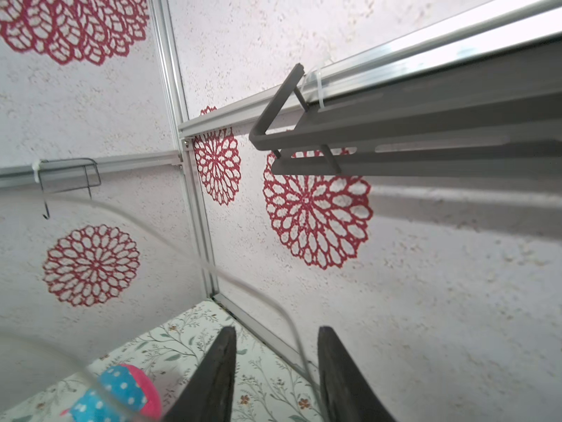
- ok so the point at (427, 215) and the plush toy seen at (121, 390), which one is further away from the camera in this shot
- The plush toy seen at (121, 390)
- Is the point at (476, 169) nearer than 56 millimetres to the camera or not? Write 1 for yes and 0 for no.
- 0
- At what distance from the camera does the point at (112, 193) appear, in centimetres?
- 52.2 centimetres
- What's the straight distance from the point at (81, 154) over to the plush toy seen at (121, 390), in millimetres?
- 421 millimetres
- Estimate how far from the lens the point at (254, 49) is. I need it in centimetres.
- 36.5 centimetres
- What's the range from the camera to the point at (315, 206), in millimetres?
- 358 millimetres
